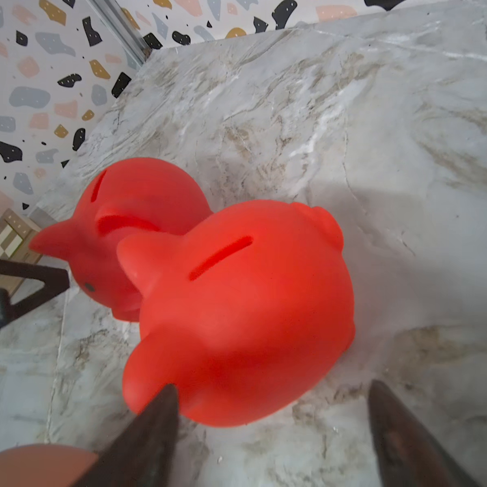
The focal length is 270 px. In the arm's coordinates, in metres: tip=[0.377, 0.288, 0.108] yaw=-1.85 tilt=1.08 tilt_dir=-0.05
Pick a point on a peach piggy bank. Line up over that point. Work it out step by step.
Peach piggy bank: at (24, 464)
Where the gripper would land: (334, 411)
Error right in the image: about -0.163 m
Error up in the image: about -0.025 m
Image right, in the arm's axes = (cos(yaw), sin(yaw)) = (cos(-1.85), sin(-1.85)) = (-0.276, -0.961)
Image up, in the arm's axes = (-sin(yaw), cos(yaw)) = (0.961, -0.276)
Move = error right * image right + error up * image up = -0.163 * (-0.276, -0.961) + (-0.025) * (0.961, -0.276) = (0.021, 0.164) m
Goal = tip + move = (0.377, 0.288) + (0.021, 0.164) = (0.398, 0.452) m
Distance to move = sqrt(0.021^2 + 0.164^2) = 0.165 m
Lined up already (within 0.02 m)? 0.165 >= 0.02, so no
